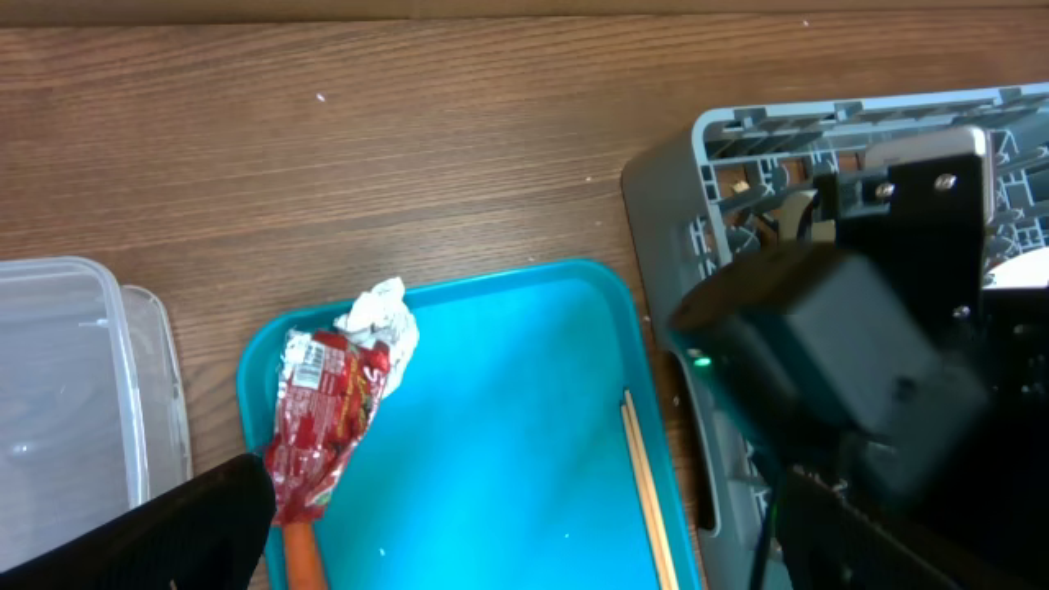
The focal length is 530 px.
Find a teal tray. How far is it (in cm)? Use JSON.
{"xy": [485, 500], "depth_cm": 40.5}
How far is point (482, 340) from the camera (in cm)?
42.2
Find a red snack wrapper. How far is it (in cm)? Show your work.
Location: (336, 371)
Opposite edges: (307, 519), (342, 336)
Span in pixels = √((342 - 307)² + (519 - 336)²) = 186 px
Actual span ≈ 12.3 cm
Distance = focal length · actual span / span in pixels = 530 · 12.3 / 186 = 35.0 cm
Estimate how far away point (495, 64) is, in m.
0.46
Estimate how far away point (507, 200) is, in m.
0.45
